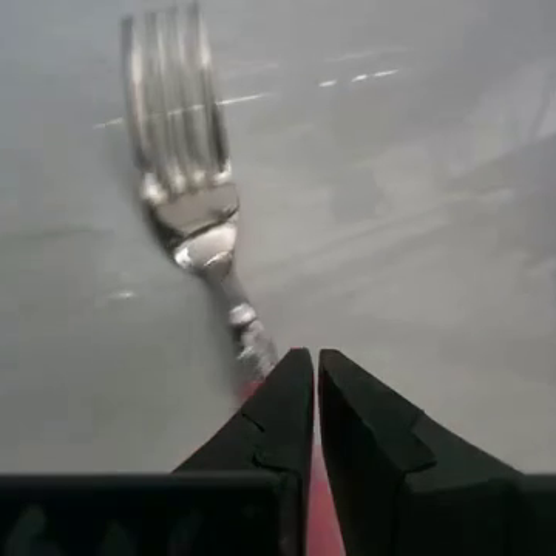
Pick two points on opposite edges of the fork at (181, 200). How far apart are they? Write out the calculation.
Actual size ≈ 2.4 cm
Edges: (147, 208), (235, 188)
Apparent size = √((235 − 147)² + (208 − 188)²) = 90 px
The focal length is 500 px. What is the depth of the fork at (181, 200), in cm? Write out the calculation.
Distance = focal length × actual size ÷ apparent size = 500 × 2.4 ÷ 90 = 13.3 cm
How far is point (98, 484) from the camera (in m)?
0.035
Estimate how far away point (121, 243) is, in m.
0.126
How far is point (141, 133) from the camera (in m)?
0.125
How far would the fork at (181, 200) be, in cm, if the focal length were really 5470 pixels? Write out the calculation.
Distance = focal length × actual size ÷ apparent size = 5470 × 2.4 ÷ 90 = 145.9 cm
